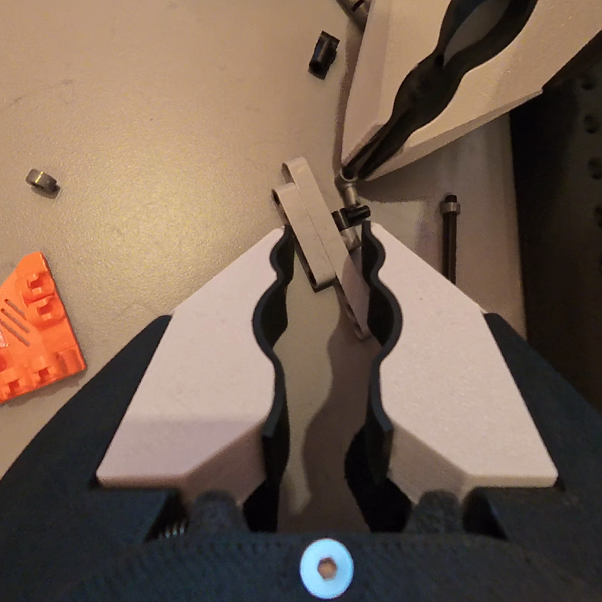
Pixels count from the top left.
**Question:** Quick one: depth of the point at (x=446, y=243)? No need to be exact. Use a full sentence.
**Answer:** Along the camera's viewing axis, the point at (x=446, y=243) is 17 cm out.

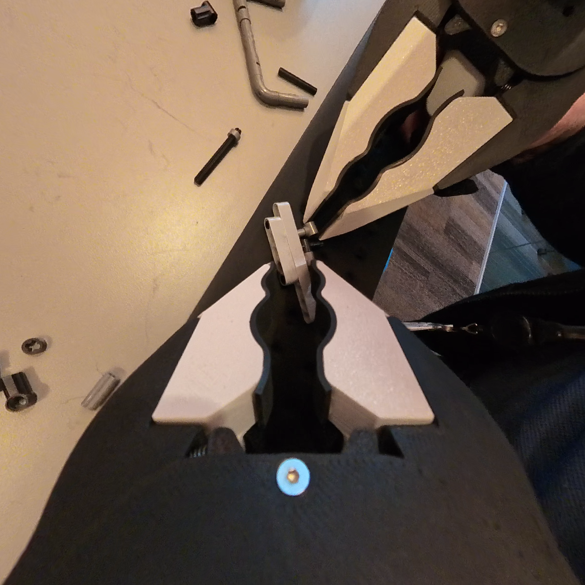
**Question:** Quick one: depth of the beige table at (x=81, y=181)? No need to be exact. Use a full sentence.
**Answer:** Along the camera's viewing axis, the beige table at (x=81, y=181) is 14 cm out.

